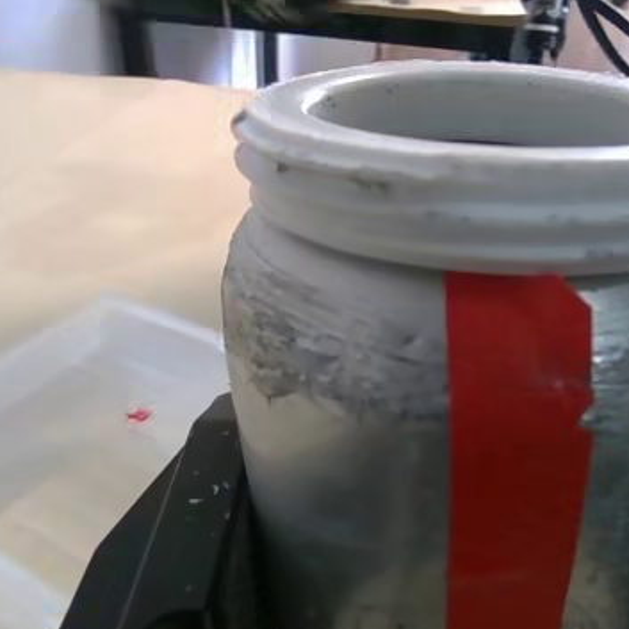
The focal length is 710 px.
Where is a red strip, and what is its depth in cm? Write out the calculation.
Location: (517, 328)
Opposite edges: (451, 528), (578, 530)
Apparent size = sqrt((578 - 451)^2 + (530 - 528)^2) = 127 px
Real size: about 1.0 cm
Distance from the camera = focal length * real size / apparent size = 710 * 1.0 / 127 = 5.6 cm
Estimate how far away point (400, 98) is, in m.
0.073
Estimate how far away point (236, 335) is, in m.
0.062
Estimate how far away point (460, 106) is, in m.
0.074
